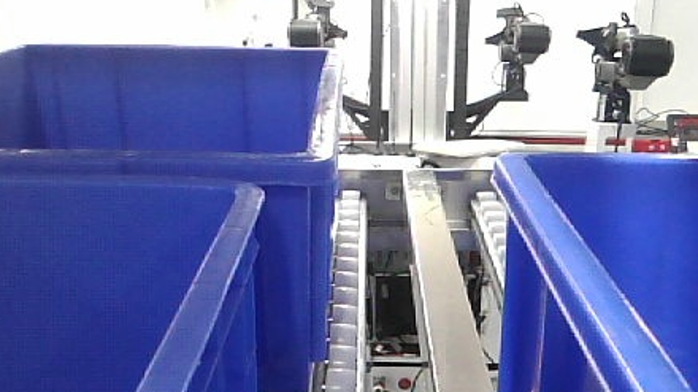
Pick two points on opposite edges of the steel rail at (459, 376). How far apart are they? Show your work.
Actual size ≈ 3.9 cm
Endpoints: (434, 383), (487, 370)
Size in the image = sqrt((487 - 434)^2 + (383 - 370)^2) = 55 px
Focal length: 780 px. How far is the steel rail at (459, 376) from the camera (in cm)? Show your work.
Distance = focal length * actual size / size in the image = 780 * 3.9 / 55 = 55.3 cm
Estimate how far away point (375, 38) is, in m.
2.114
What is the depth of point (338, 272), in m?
0.746
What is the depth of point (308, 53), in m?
0.839
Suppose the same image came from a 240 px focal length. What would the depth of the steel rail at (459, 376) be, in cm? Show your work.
Distance = focal length * actual size / size in the image = 240 * 3.9 / 55 = 17.0 cm
